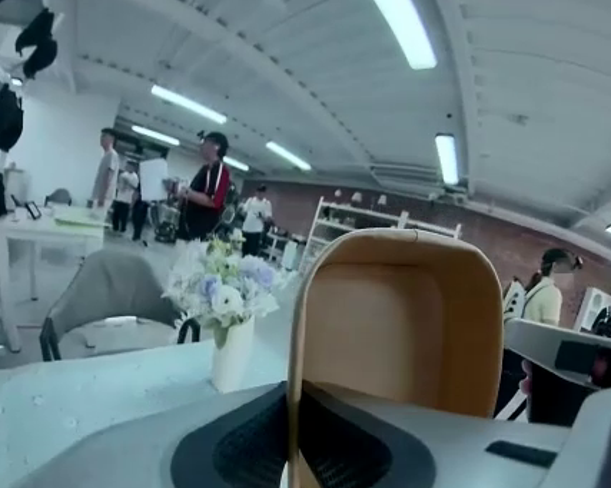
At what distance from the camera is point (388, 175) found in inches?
162.67

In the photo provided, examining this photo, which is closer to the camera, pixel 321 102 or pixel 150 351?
pixel 150 351

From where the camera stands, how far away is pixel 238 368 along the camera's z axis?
37.9 centimetres

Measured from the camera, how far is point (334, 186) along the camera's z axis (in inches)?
190.71

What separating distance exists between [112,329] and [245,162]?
4699 mm

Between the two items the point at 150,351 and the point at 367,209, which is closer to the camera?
the point at 150,351

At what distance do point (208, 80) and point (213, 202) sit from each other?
2.474 metres

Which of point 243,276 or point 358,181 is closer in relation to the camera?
point 243,276

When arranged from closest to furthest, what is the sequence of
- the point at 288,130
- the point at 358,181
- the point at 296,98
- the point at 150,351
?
1. the point at 150,351
2. the point at 296,98
3. the point at 288,130
4. the point at 358,181

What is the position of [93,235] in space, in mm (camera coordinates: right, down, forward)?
(-1114, -87, 861)

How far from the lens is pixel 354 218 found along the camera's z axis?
14.628 feet

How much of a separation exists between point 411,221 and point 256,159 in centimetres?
371.4

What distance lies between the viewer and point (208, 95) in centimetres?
309.5

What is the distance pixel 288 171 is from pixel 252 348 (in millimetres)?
5334

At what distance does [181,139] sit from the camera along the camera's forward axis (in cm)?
460.0

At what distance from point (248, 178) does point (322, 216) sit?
2.107 meters

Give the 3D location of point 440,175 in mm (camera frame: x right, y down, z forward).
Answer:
(2300, -1225, 3447)

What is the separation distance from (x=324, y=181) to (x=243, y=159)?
2004 mm

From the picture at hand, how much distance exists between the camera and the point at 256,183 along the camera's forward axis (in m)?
5.192

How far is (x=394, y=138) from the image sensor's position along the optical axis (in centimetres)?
311.5

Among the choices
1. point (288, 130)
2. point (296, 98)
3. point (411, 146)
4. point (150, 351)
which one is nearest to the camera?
point (150, 351)

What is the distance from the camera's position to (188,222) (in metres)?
1.567

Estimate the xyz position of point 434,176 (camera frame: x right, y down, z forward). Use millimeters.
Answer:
(2246, -1220, 3545)
